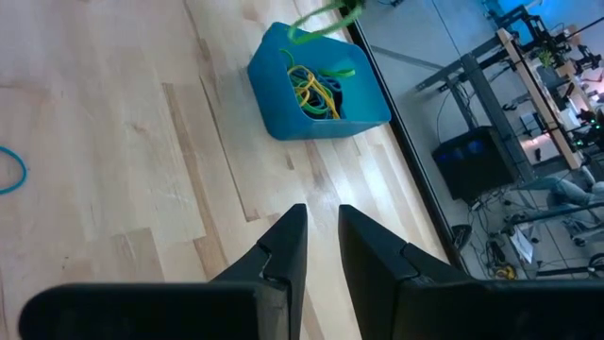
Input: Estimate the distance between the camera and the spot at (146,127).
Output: Estimated at 0.27 m.
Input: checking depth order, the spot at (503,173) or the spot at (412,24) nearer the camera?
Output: The spot at (503,173) is closest.
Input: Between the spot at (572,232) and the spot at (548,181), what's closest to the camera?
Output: The spot at (548,181) is the nearer one.
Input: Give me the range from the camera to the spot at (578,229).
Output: The depth is 3.84 m.
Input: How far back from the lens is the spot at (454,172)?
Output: Close to 2.56 m.
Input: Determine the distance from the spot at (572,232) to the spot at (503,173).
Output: 2.70 m
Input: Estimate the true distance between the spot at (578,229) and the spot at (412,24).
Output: Around 3.30 m, point to point.
